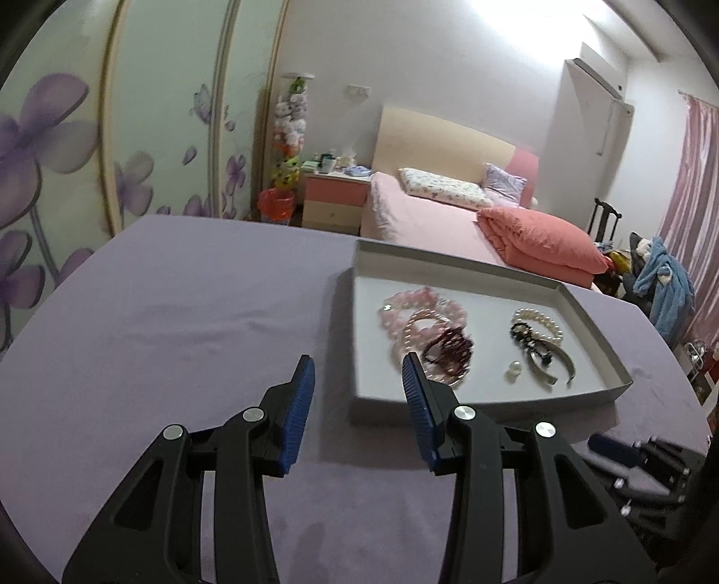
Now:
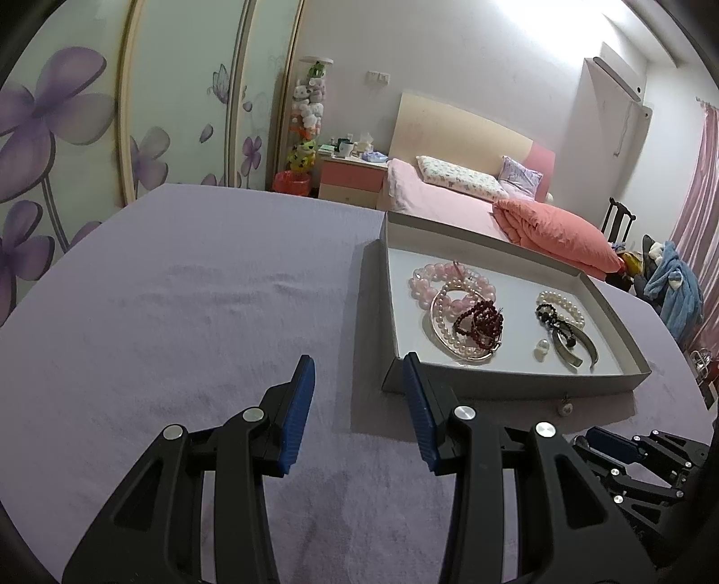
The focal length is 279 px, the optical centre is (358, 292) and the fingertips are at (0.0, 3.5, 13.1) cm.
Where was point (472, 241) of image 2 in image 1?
[444, 263]
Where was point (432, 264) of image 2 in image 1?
[402, 292]
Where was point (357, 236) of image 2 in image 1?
[329, 266]
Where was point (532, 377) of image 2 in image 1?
[500, 403]
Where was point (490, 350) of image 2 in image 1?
[458, 377]
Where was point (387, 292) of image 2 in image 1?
[356, 325]
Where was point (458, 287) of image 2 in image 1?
[426, 316]
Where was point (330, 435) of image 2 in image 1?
[301, 463]
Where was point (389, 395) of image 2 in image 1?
[358, 426]
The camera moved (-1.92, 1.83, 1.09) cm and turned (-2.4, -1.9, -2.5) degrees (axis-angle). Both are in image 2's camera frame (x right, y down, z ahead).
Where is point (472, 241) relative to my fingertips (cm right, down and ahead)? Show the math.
In image 1: (444, 263)
Lens distortion: too large to triangulate
Depth ≈ 31.4 cm
Right of the camera ≈ 13.8 cm
Down from the camera ≈ -6.2 cm
Offset = (right, down, depth) - fingertips = (13.8, -6.2, 31.4) - (0.0, 3.5, 13.1) = (13.8, -9.7, 18.3) cm
Is that point where the fingertips would close? no
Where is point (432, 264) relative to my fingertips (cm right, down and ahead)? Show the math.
In image 1: (402, 292)
Lens distortion: too large to triangulate
Depth ≈ 27.4 cm
Right of the camera ≈ 7.5 cm
Down from the camera ≈ -2.8 cm
Offset = (right, down, depth) - fingertips = (7.5, -2.8, 27.4) - (0.0, 3.5, 13.1) = (7.5, -6.3, 14.3) cm
Is that point where the fingertips would close? no
